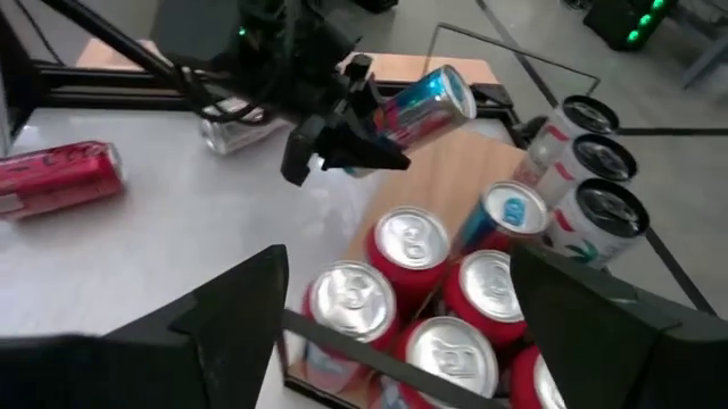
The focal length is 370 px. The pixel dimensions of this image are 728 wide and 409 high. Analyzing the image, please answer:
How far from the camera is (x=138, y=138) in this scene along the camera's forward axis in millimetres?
509

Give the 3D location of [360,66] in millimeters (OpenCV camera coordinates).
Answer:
(-2, -141, 376)

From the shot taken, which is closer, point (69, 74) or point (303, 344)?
point (303, 344)

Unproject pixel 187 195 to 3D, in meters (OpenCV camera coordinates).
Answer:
(-0.219, -0.010, 0.460)

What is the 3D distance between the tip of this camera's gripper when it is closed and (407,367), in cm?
11.7

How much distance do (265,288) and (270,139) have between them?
487 millimetres

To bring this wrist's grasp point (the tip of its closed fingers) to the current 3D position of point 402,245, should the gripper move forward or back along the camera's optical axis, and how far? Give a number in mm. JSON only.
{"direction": "forward", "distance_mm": 154}

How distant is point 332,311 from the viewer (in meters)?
0.223

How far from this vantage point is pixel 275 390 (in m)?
0.340

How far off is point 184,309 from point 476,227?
0.258 m

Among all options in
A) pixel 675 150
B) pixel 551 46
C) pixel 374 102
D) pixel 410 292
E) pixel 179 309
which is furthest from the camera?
pixel 551 46

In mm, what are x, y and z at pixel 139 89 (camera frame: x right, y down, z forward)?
(-342, -177, 562)

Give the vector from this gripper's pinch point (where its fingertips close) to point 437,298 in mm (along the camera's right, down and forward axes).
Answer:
(45, 51, 163)

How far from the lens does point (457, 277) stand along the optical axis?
0.837 ft

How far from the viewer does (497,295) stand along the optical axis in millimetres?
249

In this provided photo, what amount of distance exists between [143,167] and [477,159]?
1.466ft

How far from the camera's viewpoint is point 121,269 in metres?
0.389

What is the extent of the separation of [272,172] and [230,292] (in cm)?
44.6

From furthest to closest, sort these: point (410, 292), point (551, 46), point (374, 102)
point (551, 46) → point (374, 102) → point (410, 292)

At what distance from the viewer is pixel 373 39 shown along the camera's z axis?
2.466 meters

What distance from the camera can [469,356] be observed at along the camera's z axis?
221mm

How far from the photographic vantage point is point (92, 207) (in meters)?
0.430

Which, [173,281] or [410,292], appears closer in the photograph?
[410,292]

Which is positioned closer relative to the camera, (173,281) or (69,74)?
(173,281)

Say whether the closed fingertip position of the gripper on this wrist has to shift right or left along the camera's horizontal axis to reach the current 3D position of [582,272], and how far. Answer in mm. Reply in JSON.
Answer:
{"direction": "right", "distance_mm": 43}

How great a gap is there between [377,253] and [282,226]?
22.0 centimetres

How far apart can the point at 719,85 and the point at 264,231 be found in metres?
3.705
